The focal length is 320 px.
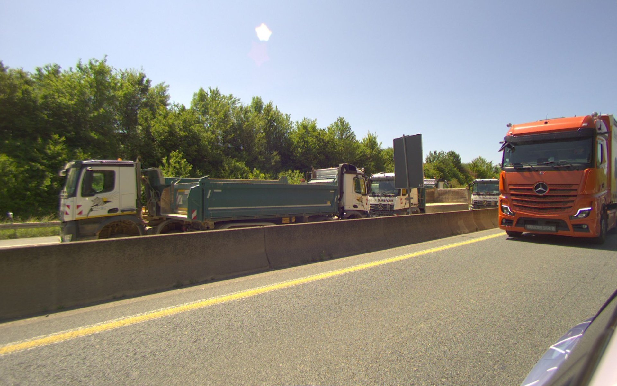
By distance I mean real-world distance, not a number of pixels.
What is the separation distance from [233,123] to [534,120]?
32.9 meters

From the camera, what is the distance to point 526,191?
389 inches

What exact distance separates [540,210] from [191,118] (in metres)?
30.1

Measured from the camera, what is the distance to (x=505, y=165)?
34.4 ft

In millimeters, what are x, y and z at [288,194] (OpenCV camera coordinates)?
(-583, 191, 11614)

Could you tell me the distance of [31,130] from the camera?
2331cm

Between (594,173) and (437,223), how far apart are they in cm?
434

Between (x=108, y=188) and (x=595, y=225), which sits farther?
(x=108, y=188)

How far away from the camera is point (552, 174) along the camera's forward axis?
9361 millimetres

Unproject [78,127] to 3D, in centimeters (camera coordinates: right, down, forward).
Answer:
(-1939, -505, 2734)

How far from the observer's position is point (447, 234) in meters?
11.2

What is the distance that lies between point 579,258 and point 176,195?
11317 millimetres

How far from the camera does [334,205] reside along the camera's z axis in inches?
517

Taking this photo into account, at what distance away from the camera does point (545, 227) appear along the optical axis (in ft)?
31.0

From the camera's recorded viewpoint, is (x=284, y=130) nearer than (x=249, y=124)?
No

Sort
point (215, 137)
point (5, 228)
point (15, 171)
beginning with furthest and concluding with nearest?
point (215, 137) > point (15, 171) > point (5, 228)

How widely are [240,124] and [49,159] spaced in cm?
1966

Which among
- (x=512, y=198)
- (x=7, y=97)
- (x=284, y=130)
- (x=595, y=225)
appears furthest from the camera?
(x=284, y=130)

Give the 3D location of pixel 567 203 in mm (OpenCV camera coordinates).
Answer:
(7506, 393, 9117)

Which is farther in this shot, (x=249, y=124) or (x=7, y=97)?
(x=249, y=124)

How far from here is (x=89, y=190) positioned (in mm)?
9685

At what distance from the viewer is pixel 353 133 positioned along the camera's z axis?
46157 millimetres

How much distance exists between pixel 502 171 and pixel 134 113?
3291 centimetres
